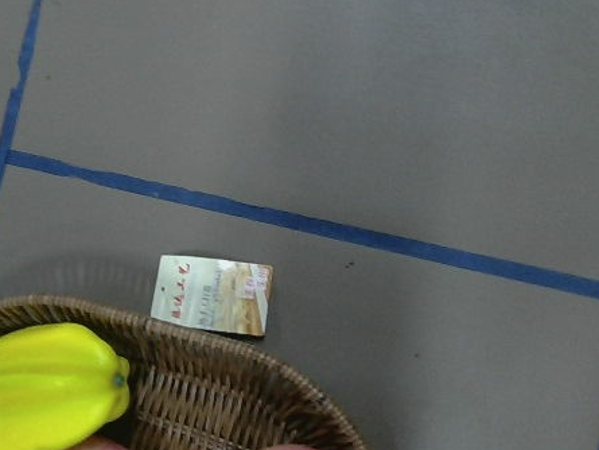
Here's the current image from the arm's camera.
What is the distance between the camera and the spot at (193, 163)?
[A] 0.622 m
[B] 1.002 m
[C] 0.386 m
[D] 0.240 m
C
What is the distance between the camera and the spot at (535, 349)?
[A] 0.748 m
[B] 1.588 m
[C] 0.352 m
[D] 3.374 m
C
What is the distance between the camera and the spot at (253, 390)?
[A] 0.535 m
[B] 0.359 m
B
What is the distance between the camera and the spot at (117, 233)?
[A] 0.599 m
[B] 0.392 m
B
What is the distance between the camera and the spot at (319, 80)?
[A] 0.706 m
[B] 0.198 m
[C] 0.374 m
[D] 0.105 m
C
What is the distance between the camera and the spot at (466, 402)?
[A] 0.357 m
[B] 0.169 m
A
